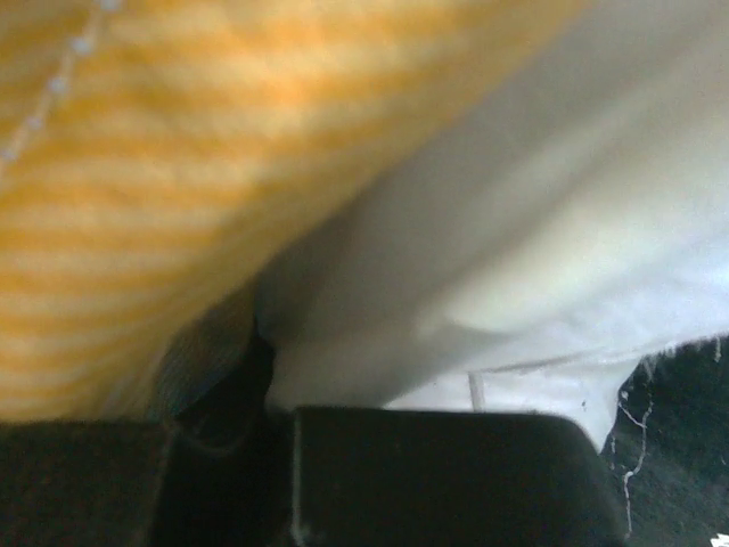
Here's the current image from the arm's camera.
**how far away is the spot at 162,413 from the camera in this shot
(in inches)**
Roughly 3.3 inches from the viewpoint.

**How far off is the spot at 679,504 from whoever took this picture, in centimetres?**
Roughly 26.7 centimetres.

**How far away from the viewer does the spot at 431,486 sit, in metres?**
Depth: 0.031 metres.

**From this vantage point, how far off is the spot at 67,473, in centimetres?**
About 3.0 centimetres from the camera.

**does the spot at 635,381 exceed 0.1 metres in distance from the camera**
yep

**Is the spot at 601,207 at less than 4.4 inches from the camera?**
yep

